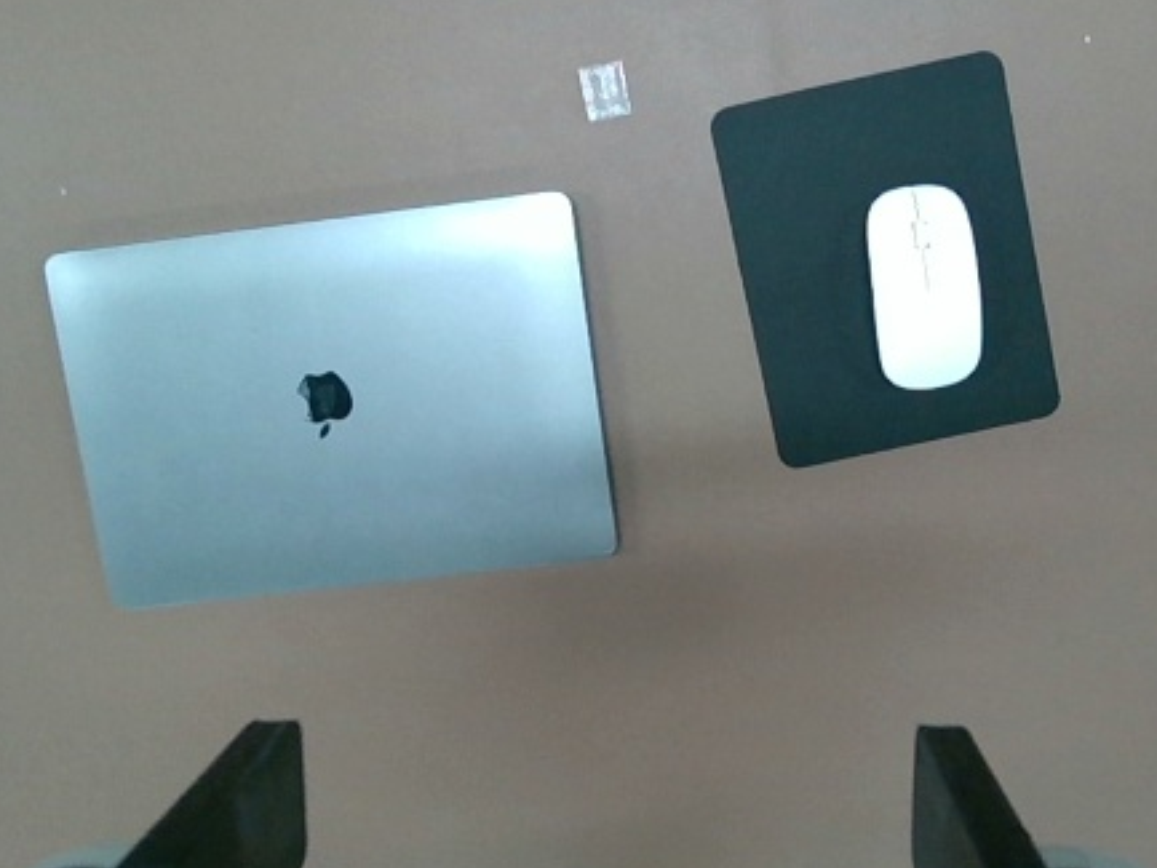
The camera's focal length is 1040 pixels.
What's the real length of the mouse @ (925, 287), longest dimension? 11.4 cm
how wide is the silver laptop @ (332, 401), more than 30 cm? Answer yes or no. no
longest dimension the silver laptop @ (332, 401) 30.2 cm
